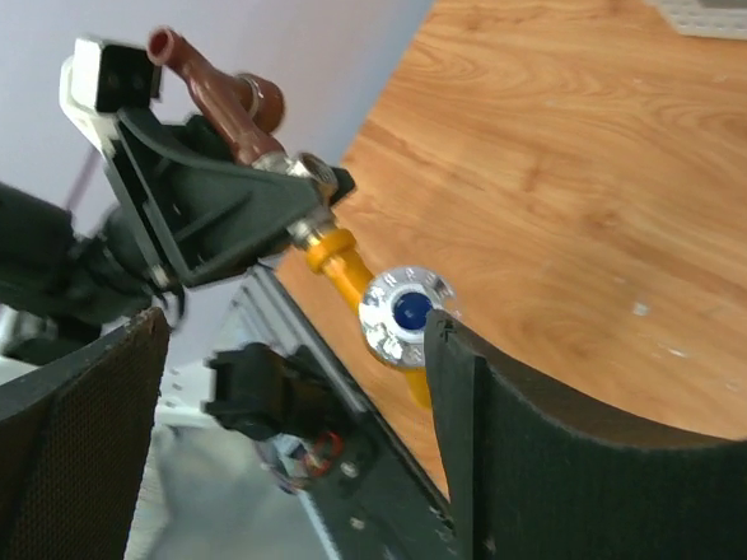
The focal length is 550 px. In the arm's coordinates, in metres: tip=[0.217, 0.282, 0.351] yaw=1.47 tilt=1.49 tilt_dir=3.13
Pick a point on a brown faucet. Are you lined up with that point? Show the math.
Brown faucet: at (239, 101)
Where the gripper would land if lowered straight down: (709, 485)
Error right in the image ~ -0.073 m
Error up in the image ~ 0.163 m
Image right, in the arm's axes = (cos(yaw), sin(yaw)) = (cos(1.47), sin(1.47)) = (0.101, 0.995)
Image up, in the arm's axes = (-sin(yaw), cos(yaw)) = (-0.995, 0.101)
Move = error right * image right + error up * image up = -0.073 * (0.101, 0.995) + 0.163 * (-0.995, 0.101) = (-0.170, -0.056) m
Target = tip + move = (0.217, 0.282) + (-0.170, -0.056) = (0.047, 0.226) m
Distance to move = sqrt((-0.170)**2 + (-0.056)**2) = 0.179 m
Lined up (within 0.02 m)? 0.179 >= 0.02, so no
